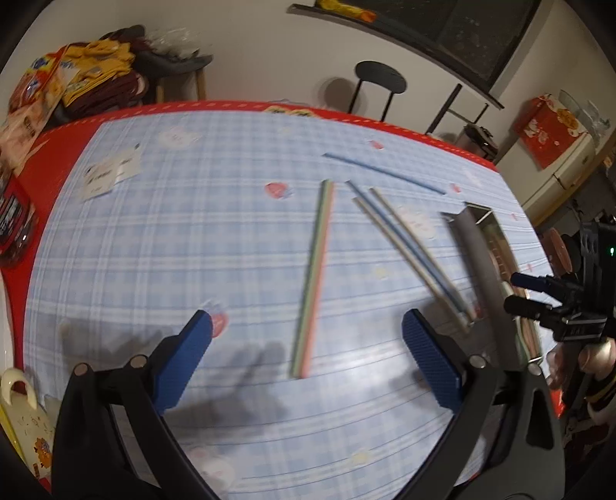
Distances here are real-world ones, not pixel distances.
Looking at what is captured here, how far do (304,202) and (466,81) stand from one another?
1.542m

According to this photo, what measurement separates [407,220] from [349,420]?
0.251 m

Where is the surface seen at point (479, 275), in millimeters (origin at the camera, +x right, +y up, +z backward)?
(253, -42, -281)

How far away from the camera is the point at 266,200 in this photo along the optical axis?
0.832ft

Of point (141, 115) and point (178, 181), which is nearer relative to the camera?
point (178, 181)

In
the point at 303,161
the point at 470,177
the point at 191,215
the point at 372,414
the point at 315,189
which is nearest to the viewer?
the point at 372,414

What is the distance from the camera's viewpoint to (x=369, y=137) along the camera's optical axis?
39.3 centimetres

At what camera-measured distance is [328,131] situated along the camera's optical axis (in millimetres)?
363

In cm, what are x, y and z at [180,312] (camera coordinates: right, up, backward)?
(-10.6, -5.4, -17.2)

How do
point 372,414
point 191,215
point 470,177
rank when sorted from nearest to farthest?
point 372,414
point 191,215
point 470,177

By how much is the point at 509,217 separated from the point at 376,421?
1.869 ft

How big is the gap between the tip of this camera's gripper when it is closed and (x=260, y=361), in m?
0.079

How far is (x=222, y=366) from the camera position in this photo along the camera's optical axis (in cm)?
16.1

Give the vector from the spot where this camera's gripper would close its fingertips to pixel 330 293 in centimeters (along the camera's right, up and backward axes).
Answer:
(2.1, -0.8, -8.8)

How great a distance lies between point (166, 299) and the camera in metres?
0.173

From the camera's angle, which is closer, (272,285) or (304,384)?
(304,384)

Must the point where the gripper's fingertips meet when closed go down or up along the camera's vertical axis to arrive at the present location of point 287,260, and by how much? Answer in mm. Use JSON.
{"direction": "up", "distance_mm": 23}

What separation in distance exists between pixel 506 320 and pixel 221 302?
34.4cm

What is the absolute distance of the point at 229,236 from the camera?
220mm

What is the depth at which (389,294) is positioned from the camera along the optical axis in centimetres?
23.4

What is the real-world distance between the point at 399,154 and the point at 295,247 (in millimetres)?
294

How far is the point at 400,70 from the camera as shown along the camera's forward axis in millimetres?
925

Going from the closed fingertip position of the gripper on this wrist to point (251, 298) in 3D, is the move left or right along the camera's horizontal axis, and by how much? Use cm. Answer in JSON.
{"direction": "left", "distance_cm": 4.8}

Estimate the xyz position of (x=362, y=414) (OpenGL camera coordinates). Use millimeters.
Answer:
(47, -145, -165)

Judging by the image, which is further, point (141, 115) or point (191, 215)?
point (141, 115)

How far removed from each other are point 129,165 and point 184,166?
8.1 cm

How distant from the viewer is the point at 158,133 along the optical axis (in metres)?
0.269
